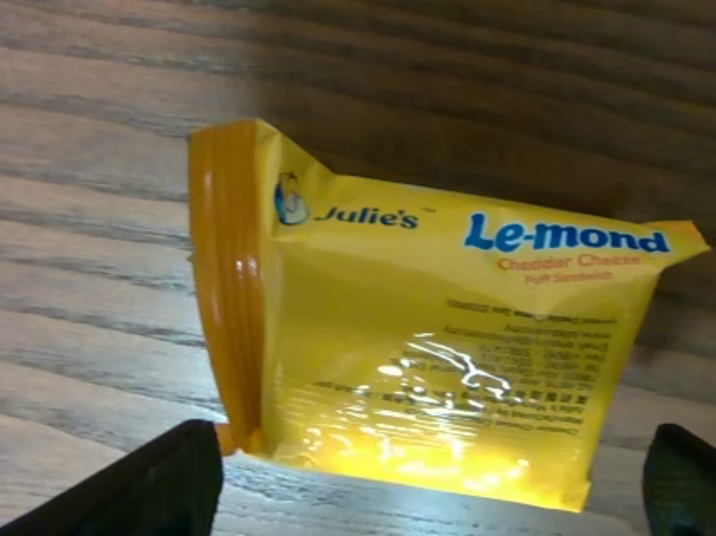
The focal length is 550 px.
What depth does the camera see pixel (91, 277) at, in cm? ~11.3 cm
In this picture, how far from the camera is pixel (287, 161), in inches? ~3.2 in
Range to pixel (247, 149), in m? ~0.079 m
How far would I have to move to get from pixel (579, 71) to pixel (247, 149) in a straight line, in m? ~0.054 m
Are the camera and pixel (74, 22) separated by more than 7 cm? Yes
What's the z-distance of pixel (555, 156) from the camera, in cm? ~9.0 cm
